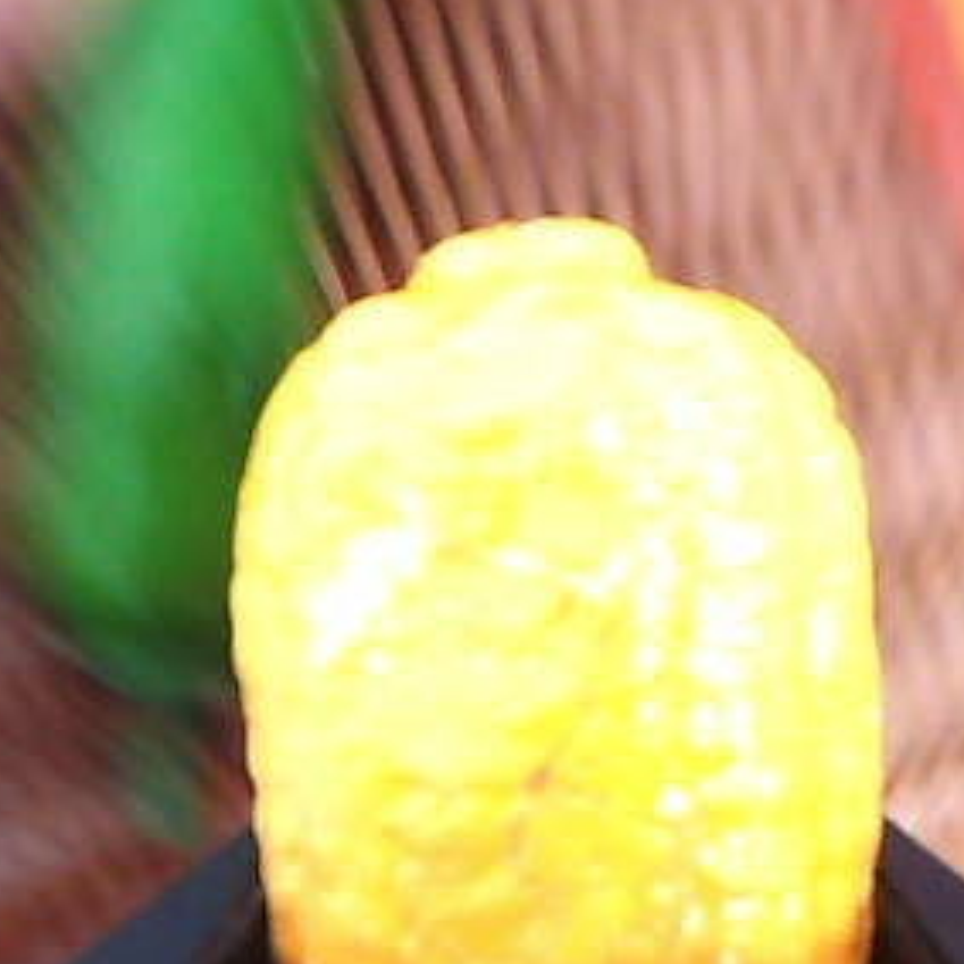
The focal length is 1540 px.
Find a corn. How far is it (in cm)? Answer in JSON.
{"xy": [567, 757], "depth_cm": 9.3}
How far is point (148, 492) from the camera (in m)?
0.167
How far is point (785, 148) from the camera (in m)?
0.187
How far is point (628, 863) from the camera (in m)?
0.094
